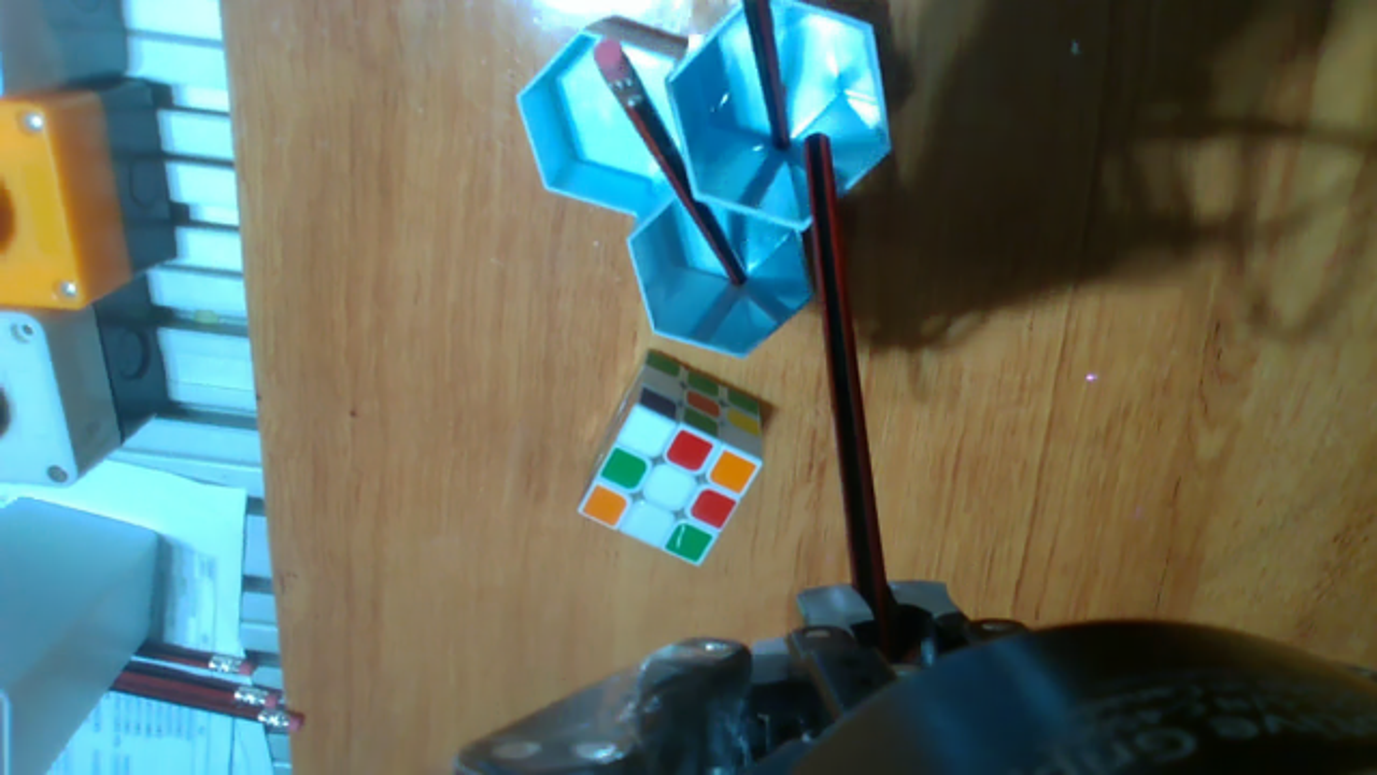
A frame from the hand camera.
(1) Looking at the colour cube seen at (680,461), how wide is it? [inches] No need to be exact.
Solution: about 2in
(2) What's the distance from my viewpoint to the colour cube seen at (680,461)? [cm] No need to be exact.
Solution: about 37cm
